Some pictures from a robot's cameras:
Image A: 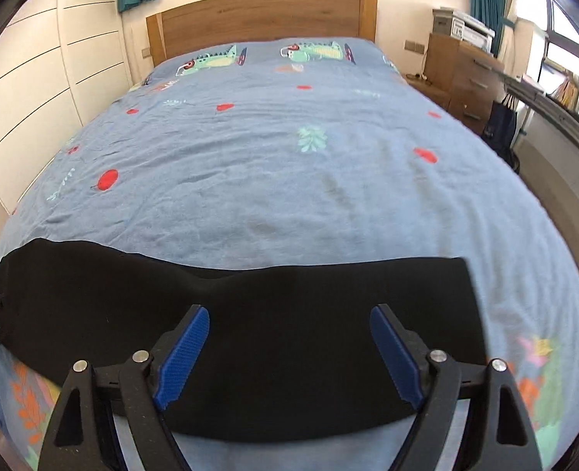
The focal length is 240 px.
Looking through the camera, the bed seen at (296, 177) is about 283 millimetres away.
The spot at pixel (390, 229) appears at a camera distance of 227 millimetres.
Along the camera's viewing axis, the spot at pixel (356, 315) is 150 millimetres out.
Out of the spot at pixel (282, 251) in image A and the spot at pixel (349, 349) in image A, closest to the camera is the spot at pixel (349, 349) in image A.
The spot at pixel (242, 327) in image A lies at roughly 151 millimetres from the camera.
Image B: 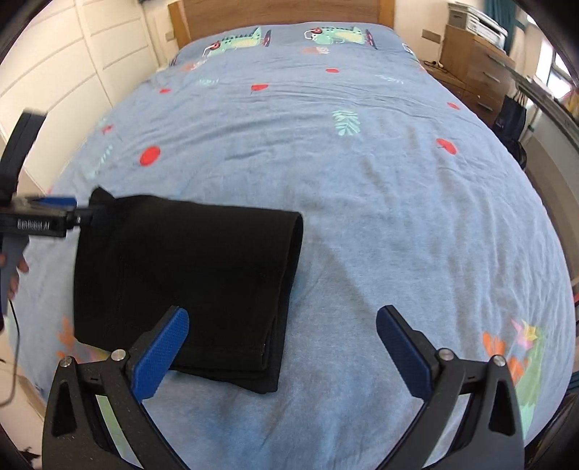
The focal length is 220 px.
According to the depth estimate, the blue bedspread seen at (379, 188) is 249 millimetres from the camera.
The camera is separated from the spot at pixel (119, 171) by 327 millimetres.
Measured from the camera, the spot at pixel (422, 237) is 210 millimetres away.
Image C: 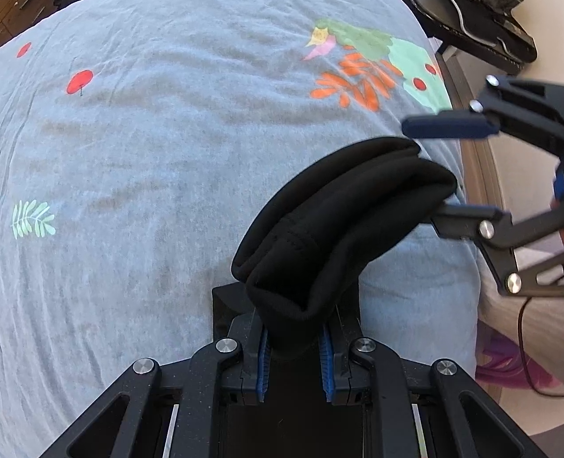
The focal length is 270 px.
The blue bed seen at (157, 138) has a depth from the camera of 252 millimetres.
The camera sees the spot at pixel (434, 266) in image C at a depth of 265 millimetres.
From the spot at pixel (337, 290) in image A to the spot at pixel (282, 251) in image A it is 67 millimetres.
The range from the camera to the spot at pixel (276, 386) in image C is 218 millimetres.
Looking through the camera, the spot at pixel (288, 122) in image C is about 270 millimetres away.
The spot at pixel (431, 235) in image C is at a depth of 267 millimetres.
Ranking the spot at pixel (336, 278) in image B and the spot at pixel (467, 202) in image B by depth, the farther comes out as the spot at pixel (467, 202) in image B.
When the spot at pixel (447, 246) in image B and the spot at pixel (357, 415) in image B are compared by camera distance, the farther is the spot at pixel (447, 246) in image B.
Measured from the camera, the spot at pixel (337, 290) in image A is 161 millimetres away.
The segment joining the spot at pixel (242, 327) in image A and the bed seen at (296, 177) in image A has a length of 192 millimetres.
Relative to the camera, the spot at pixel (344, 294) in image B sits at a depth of 189 millimetres.
